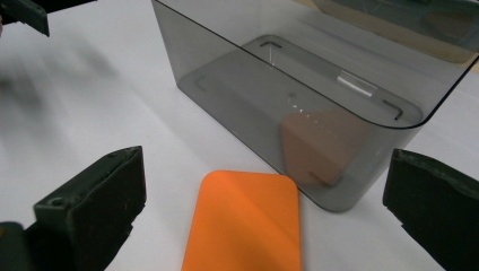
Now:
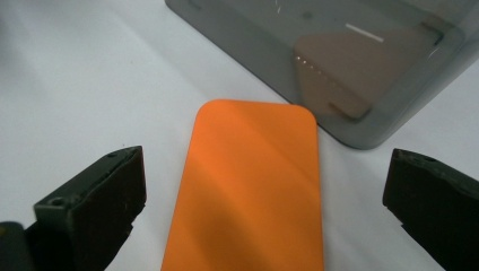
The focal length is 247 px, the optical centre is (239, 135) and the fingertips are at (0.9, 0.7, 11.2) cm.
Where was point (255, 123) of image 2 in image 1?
[248, 191]
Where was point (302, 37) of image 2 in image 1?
[288, 115]
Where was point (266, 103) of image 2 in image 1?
[257, 173]
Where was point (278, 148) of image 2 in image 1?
[267, 213]
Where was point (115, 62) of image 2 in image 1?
[134, 135]
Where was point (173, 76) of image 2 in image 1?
[182, 148]
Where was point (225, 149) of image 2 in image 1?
[224, 213]
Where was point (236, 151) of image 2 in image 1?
[233, 215]
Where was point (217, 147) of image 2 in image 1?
[218, 211]
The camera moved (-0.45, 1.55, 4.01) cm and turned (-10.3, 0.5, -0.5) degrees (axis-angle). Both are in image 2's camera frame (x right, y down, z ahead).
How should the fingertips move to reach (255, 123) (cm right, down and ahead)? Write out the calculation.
Match in image 1: (248, 191)
Lens distortion: small
Without the rotation = (248, 191) rotated by (10.3, -0.5, 0.5) degrees = (245, 146)
Parallax in y = 146 - 123 = 23 px
Pixels from centre = 146 - 135 = 11 px
Depth = (focal length * move down - pixels from centre * move ahead) / parallax = (247 * 1.55 - 11 * 4.01) / 23 = (382.85 - 44.11) / 23 = 338.74 / 23 = 14.7 cm
Right of the camera = (x - centre x) * depth / focal length = (255 - 239) * 14.7 / 247 = 1.0 cm
Down from the camera = (y - centre y) * depth / focal length = (123 - 135) * 14.7 / 247 = -0.7 cm
From the fingertips = (right, down, depth) - fingertips = (1.0, -0.7, 14.7) - (0.9, 0.7, 11.2) = (0.1, -1.4, 3.5) cm
Between the fingers? no
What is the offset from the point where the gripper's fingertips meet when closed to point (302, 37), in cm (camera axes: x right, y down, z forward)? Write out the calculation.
Match in image 1: (288, 115)
Lens distortion: small
Without the rotation = (288, 115) rotated by (10.3, -0.5, 0.5) degrees = (288, 70)
Parallax in y = 70 - 37 = 33 px
Pixels from centre = 70 - 135 = -65 px
Depth = (focal length * move down - pixels from centre * move ahead) / parallax = (247 * 1.55 - (-65) * 4.01) / 33 = (382.85 - (-260.65)) / 33 = 643.5 / 33 = 19.5 cm
Right of the camera = (x - centre x) * depth / focal length = (302 - 239) * 19.5 / 247 = 5.0 cm
Down from the camera = (y - centre y) * depth / focal length = (37 - 135) * 19.5 / 247 = -7.7 cm
From the fingertips = (right, down, depth) - fingertips = (5.0, -7.7, 19.5) - (0.9, 0.7, 11.2) = (4.1, -8.4, 8.3) cm
Between the fingers? no
